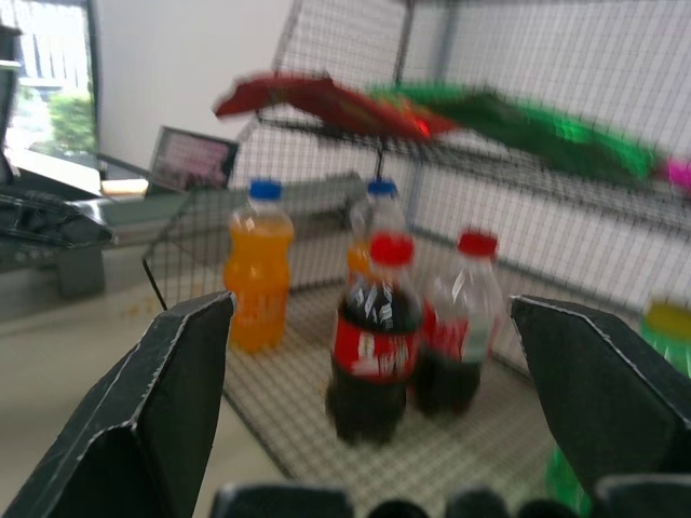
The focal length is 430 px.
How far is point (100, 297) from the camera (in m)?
0.442
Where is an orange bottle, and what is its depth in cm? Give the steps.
Pixel: (257, 270)
Endpoints: (250, 352), (264, 180)
Size in pixels = sqrt((264 - 250)^2 + (352 - 180)^2) = 173 px
Physical size: about 15.6 cm
Distance from the camera = focal length * physical size / size in pixels = 430 * 15.6 / 173 = 38.8 cm
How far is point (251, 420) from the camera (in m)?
0.320
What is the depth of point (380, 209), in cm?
43.3
